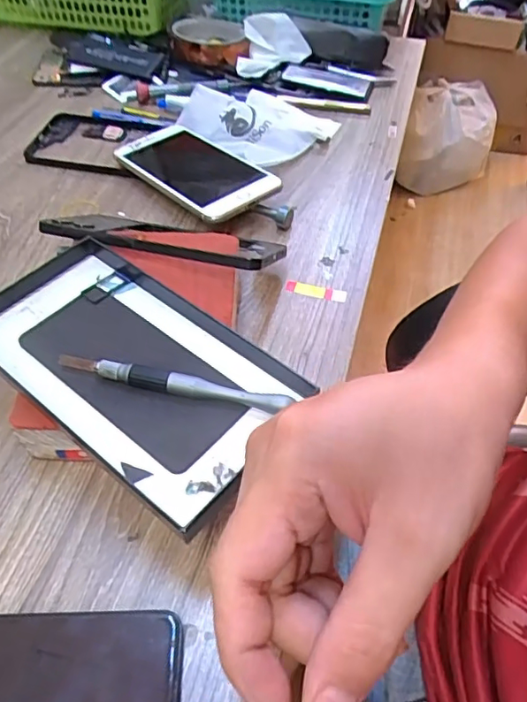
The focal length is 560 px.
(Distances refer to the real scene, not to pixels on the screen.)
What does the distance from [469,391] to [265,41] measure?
0.567 metres

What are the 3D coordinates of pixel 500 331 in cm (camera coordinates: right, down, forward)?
(10.8, -0.9, 25.8)

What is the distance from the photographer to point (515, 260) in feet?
1.115

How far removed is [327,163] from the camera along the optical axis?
0.539m

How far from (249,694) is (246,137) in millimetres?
472

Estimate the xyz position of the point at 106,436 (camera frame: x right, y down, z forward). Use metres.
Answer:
(-0.081, 0.044, 0.292)

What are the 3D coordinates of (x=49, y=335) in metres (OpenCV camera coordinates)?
(-0.127, -0.009, 0.336)

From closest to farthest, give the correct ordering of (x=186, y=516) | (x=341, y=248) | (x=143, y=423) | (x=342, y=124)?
(x=186, y=516) < (x=143, y=423) < (x=341, y=248) < (x=342, y=124)

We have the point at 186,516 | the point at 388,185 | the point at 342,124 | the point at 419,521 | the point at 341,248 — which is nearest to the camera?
the point at 419,521

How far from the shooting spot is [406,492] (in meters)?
0.181

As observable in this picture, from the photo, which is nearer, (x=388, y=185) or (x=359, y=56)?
(x=388, y=185)

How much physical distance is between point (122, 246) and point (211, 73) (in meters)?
0.361

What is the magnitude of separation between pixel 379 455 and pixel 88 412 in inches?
6.90

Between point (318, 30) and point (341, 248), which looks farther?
point (318, 30)

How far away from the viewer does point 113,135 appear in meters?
0.557

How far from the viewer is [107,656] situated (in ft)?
0.847

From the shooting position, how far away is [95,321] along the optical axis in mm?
341

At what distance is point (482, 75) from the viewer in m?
1.762

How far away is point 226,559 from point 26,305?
9.29 inches

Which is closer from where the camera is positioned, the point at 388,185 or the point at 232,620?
the point at 232,620

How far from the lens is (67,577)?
0.289 metres

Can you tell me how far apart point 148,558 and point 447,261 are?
64.84 inches

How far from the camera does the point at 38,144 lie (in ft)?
1.787
